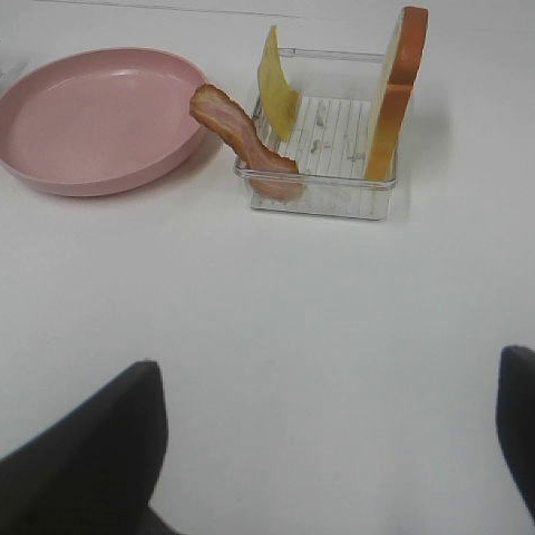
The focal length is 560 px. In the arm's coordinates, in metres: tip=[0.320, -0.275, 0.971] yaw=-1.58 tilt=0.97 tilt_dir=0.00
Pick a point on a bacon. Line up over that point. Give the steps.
Bacon: pixel (213, 108)
Where the gripper would land: below the image
Offset right in the image ≈ -0.083 m
Offset up in the image ≈ 0.302 m
Image right, in the arm's axes = (cos(yaw), sin(yaw)) = (cos(-1.58), sin(-1.58)) = (-0.009, -1.000)
Image up, in the arm's axes = (-sin(yaw), cos(yaw)) = (1.000, -0.009)
Move = offset right · image right + offset up · image up = -0.083 · (-0.009, -1.000) + 0.302 · (1.000, -0.009) = (0.303, 0.080) m
Goal = tip + move = (0.320, -0.275) + (0.303, 0.080) = (0.623, -0.195) m
Distance to move = √(0.303² + 0.080²) = 0.313 m
Already lined up (within 0.02 m)? 0.313 ≥ 0.02, so no
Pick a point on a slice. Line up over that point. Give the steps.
Slice: pixel (404, 56)
Where the gripper would land: below the image
Offset right in the image ≈ 0.066 m
Offset up in the image ≈ 0.319 m
Image right, in the arm's axes = (cos(yaw), sin(yaw)) = (cos(-1.58), sin(-1.58)) = (-0.009, -1.000)
Image up, in the arm's axes = (-sin(yaw), cos(yaw)) = (1.000, -0.009)
Move = offset right · image right + offset up · image up = 0.066 · (-0.009, -1.000) + 0.319 · (1.000, -0.009) = (0.318, -0.069) m
Goal = tip + move = (0.320, -0.275) + (0.318, -0.069) = (0.638, -0.344) m
Distance to move = √(0.318² + (-0.069)²) = 0.325 m
Already lined up (within 0.02 m)? 0.325 ≥ 0.02, so no
